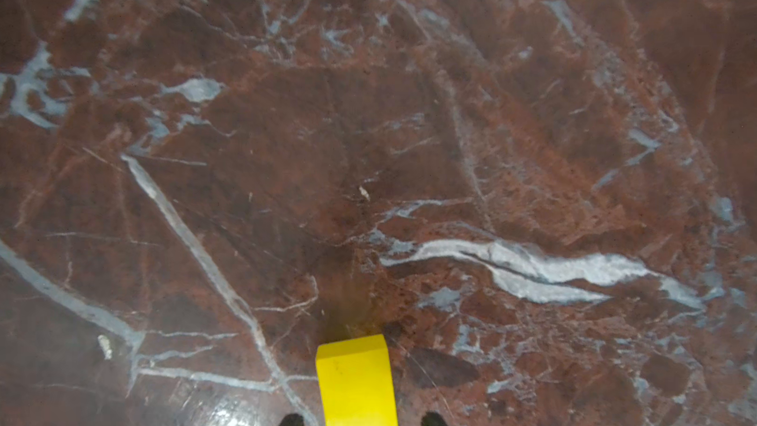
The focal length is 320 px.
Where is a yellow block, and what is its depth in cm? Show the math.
Position in the image: (351, 363)
Edges: (326, 424), (396, 413)
Size in pixels = sqrt((396 - 326)^2 + (424 - 413)^2) = 71 px
Real size: about 2.4 cm
Depth = focal length * real size / size in pixels = 320 * 2.4 / 71 = 10.8 cm
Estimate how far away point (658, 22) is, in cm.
10.9
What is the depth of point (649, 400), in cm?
12.3
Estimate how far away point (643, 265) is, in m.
0.118
